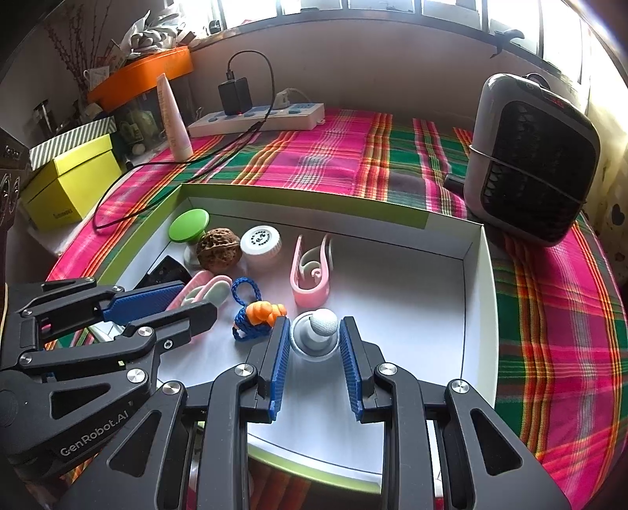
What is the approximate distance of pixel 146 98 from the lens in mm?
323

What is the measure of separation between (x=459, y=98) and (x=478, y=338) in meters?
0.462

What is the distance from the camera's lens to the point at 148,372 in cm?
6.8

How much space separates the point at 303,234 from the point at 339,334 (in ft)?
0.270

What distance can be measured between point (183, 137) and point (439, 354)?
1.292 feet

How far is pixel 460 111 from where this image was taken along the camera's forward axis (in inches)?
13.23

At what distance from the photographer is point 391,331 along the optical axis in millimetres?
125

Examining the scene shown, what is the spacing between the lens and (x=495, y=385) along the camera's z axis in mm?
67

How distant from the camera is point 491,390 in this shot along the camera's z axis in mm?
68

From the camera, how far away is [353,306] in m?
0.138

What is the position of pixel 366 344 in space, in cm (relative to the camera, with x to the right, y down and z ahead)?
(2.3, 3.4, 9.6)

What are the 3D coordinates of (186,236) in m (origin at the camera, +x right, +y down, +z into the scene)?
(-0.085, -0.018, 0.147)

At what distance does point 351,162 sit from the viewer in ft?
0.802

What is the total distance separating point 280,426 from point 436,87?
0.533 meters

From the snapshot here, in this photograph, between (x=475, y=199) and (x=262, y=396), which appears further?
(x=475, y=199)

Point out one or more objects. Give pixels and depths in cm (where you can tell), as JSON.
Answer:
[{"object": "power strip", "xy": [259, 118], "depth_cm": 32.4}, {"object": "yellow box", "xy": [71, 184]}, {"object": "grey heater", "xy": [534, 157]}, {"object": "small grey-and-white knob", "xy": [316, 334], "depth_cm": 10.6}]

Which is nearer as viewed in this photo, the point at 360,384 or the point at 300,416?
the point at 360,384

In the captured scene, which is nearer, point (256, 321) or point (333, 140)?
point (256, 321)
